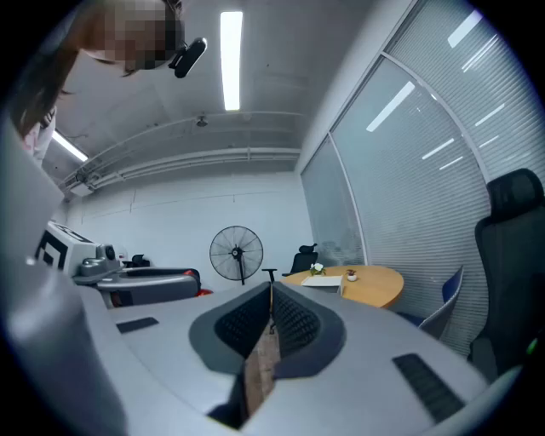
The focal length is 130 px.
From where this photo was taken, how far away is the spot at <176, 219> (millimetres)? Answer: 2130 mm
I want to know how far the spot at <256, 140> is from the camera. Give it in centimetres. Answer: 253.4 cm
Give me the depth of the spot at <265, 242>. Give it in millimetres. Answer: 2251 mm
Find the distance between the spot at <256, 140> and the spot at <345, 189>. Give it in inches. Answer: 86.4 in
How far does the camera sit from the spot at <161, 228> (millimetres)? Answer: 2037 mm
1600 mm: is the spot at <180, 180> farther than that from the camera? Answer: Yes
